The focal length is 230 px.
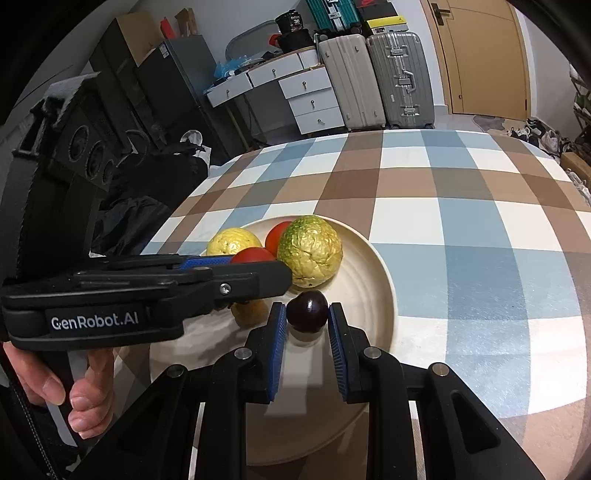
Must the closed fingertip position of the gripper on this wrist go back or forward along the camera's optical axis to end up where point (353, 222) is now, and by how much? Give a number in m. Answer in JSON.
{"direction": "forward", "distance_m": 0.076}

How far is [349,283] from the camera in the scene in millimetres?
155

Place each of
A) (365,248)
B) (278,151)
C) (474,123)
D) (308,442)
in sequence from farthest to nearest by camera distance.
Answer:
(474,123) → (278,151) → (365,248) → (308,442)

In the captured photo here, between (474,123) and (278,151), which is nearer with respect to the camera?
(278,151)

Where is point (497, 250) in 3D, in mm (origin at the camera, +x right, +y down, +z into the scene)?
(151, -4, 131)

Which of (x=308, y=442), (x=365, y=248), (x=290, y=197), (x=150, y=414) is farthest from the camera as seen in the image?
(x=290, y=197)

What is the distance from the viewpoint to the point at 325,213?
0.746ft

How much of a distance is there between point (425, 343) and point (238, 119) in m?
2.266

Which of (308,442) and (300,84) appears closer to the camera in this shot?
(308,442)

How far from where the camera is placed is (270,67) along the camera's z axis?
1.191m

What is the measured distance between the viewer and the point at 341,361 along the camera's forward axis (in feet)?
0.246

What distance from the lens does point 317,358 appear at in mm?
129

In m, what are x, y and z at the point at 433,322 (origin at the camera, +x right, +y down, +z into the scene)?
(0.080, 0.042, 0.122)

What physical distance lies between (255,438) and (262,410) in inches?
0.81

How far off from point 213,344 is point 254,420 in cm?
7.1

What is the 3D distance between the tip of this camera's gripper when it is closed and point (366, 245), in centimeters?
6.1

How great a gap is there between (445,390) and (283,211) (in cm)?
23.6

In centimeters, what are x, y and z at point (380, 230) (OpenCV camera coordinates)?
(6.4, -2.1, 18.8)

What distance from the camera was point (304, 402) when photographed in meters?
0.112

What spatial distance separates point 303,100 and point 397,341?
5.766ft

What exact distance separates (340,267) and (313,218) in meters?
0.041

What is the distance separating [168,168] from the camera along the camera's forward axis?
0.607m

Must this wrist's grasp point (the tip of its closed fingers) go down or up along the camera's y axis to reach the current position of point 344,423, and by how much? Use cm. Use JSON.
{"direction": "down", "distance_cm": 4.5}

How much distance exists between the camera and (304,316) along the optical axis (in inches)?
4.71

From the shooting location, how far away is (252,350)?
0.251 feet

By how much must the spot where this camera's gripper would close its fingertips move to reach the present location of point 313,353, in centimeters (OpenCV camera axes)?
(0.4, 2.5, 0.3)

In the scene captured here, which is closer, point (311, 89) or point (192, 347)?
point (192, 347)
